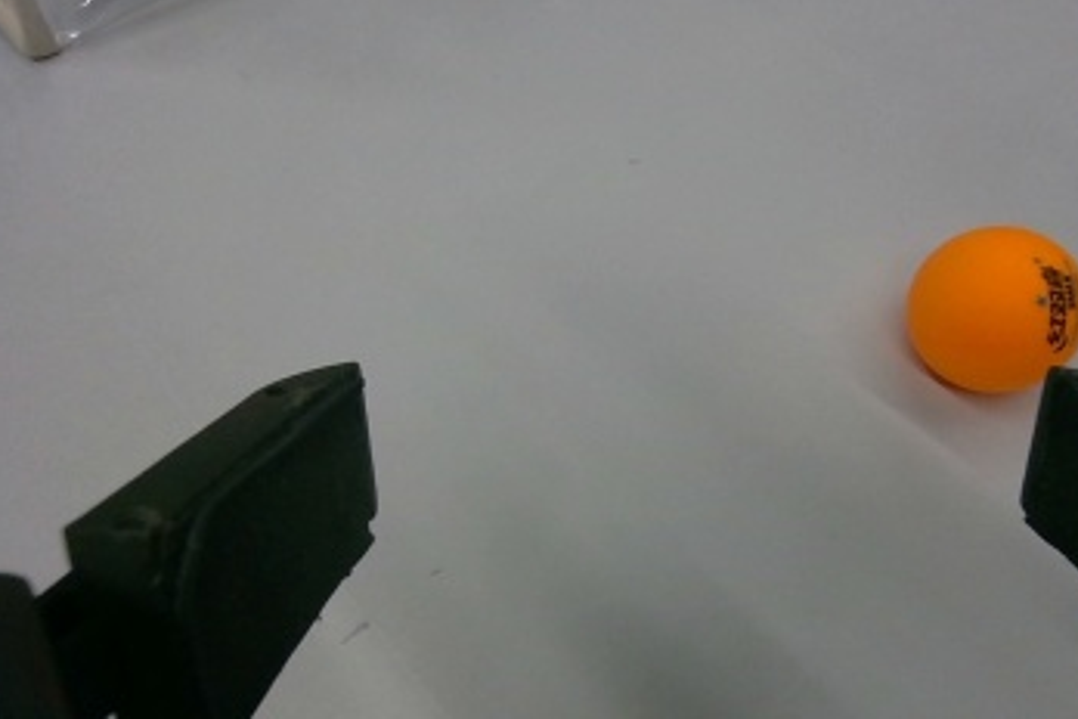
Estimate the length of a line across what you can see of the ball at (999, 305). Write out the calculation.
True span ≈ 3.9 cm
Edges: (999, 227), (999, 395)
Apparent span = 395 − 227 = 168 px
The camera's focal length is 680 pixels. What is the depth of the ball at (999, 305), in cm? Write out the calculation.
Depth = focal length × true span / apparent span = 680 × 3.9 / 168 = 15.8 cm
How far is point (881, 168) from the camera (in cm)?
21.5
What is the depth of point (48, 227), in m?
0.200
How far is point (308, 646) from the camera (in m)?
0.138
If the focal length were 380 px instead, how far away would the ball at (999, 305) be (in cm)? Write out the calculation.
Depth = focal length × true span / apparent span = 380 × 3.9 / 168 = 8.8 cm
